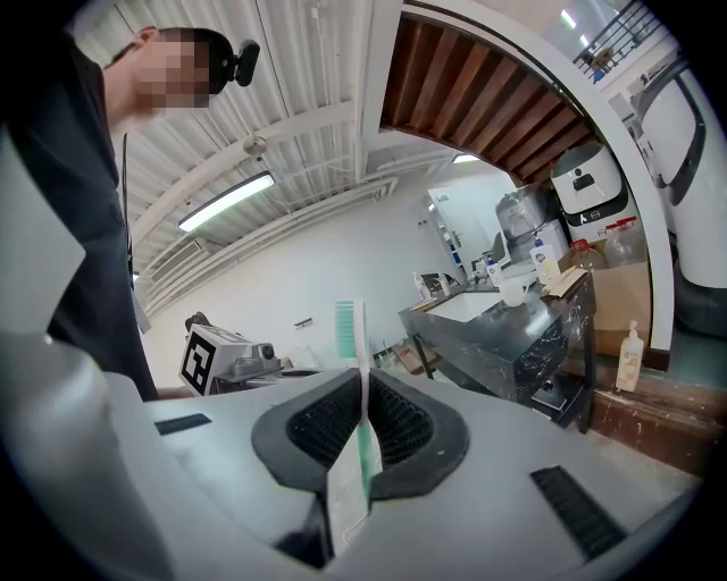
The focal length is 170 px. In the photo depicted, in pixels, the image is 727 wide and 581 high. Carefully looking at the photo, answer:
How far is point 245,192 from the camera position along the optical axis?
1.450 meters

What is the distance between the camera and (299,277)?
2.719 meters

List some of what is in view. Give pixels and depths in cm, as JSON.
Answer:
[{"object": "cup", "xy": [510, 292], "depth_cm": 47.0}]

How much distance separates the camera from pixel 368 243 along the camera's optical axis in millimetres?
2839

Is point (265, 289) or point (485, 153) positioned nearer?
point (485, 153)

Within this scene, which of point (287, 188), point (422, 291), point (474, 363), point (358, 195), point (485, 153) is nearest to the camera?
point (474, 363)

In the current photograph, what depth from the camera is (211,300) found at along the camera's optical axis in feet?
8.448

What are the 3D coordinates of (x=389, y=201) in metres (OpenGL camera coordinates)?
(0.439, 1.542, -2.942)

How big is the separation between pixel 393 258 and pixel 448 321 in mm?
2272

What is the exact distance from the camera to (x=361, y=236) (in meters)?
2.842

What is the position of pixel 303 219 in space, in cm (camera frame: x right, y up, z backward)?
(-96.6, 104.1, -252.3)

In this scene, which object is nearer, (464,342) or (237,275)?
(464,342)

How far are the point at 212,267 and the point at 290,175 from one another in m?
2.081

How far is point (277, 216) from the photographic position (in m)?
2.607

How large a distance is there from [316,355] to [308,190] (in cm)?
262.0

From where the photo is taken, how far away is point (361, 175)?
2212 millimetres

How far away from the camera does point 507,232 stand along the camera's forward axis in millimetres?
1457

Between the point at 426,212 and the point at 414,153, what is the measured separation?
3.523 feet
